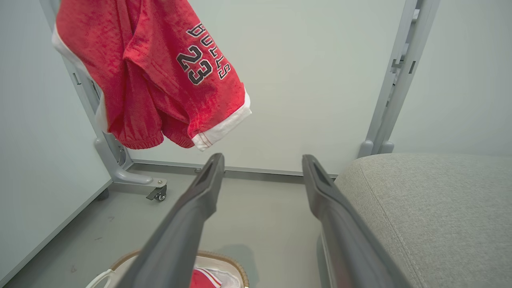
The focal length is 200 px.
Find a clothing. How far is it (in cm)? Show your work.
Position in the image: (139, 44)
Opposite edges: (100, 93), (207, 32)
Span in the image = √((207 - 100)² + (93 - 32)²) = 123 px
Real span ≈ 12.3 cm
Depth = focal length · real span / span in the image = 200 · 12.3 / 123 = 20.0 cm
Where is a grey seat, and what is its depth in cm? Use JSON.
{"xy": [431, 199], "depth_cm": 28.8}
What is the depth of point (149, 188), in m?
0.814
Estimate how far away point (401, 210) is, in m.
0.289
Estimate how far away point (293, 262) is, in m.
0.554
